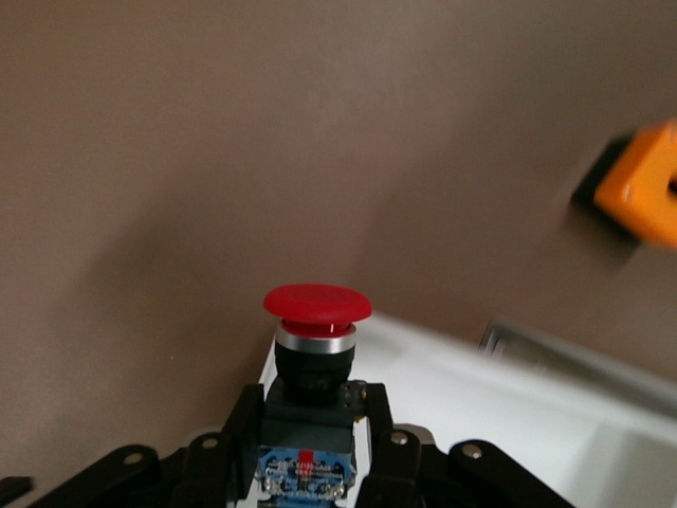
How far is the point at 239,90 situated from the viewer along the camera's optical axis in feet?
1.145

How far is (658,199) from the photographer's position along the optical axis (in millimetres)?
330

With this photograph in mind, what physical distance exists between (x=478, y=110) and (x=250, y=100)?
205 millimetres

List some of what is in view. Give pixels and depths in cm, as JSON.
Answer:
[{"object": "button", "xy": [315, 337], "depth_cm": 13.5}]

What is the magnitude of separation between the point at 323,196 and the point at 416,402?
0.216 metres

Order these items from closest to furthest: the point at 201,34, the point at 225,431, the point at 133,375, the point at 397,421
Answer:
1. the point at 225,431
2. the point at 201,34
3. the point at 133,375
4. the point at 397,421

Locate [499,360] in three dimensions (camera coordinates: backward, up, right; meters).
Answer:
(-0.394, -0.101, 0.153)

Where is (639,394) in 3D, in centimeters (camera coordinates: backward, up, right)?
(-41.9, -14.3, 30.9)

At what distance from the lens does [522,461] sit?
1.345 feet

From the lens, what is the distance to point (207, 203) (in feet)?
1.171

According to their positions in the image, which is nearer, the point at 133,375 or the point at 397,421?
the point at 133,375

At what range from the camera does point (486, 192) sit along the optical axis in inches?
14.98

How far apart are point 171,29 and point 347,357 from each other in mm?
330

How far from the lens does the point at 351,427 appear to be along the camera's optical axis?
13.9 centimetres

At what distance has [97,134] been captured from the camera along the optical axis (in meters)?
0.341

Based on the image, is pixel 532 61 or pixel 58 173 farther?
pixel 532 61

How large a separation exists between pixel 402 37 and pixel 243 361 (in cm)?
32.3

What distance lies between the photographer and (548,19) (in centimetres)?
36.8
